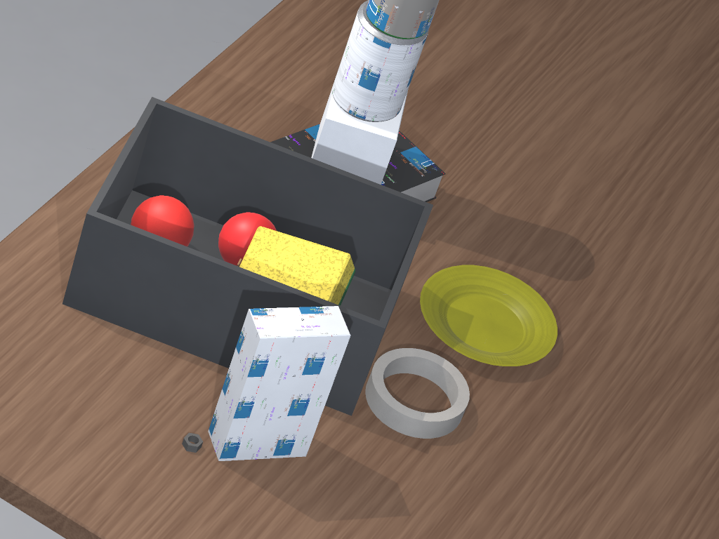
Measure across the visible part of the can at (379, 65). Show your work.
Real span ≈ 7.2 cm
Edges: (344, 52), (411, 77)
Span in the image = sqrt((411 - 344)^2 + (77 - 52)^2) = 72 px
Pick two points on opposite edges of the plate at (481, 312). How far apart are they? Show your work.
Real span ≈ 14.5 cm
Edges: (422, 290), (555, 341)
Span in the image = sqrt((555 - 422)^2 + (341 - 290)^2) = 142 px
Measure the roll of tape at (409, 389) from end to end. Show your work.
Real span ≈ 9.7 cm
Edges: (370, 374), (463, 411)
Span in the image = sqrt((463 - 370)^2 + (411 - 374)^2) = 100 px
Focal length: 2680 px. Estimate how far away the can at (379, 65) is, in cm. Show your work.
Distance from the camera = focal length * real span / span in the image = 2680 * 7.2 / 72 = 268.0 cm
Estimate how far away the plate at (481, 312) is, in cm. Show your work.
Distance from the camera = focal length * real span / span in the image = 2680 * 14.5 / 142 = 273.7 cm
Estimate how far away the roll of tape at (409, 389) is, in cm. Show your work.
Distance from the camera = focal length * real span / span in the image = 2680 * 9.7 / 100 = 260.0 cm
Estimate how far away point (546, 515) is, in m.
2.552
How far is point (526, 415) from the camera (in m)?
2.648
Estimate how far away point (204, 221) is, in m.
2.727
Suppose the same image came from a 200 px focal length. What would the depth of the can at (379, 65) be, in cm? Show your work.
Distance from the camera = focal length * real span / span in the image = 200 * 7.2 / 72 = 20.0 cm
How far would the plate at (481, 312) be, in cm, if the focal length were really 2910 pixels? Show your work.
Distance from the camera = focal length * real span / span in the image = 2910 * 14.5 / 142 = 297.1 cm
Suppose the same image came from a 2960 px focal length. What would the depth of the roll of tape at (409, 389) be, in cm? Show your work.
Distance from the camera = focal length * real span / span in the image = 2960 * 9.7 / 100 = 287.1 cm
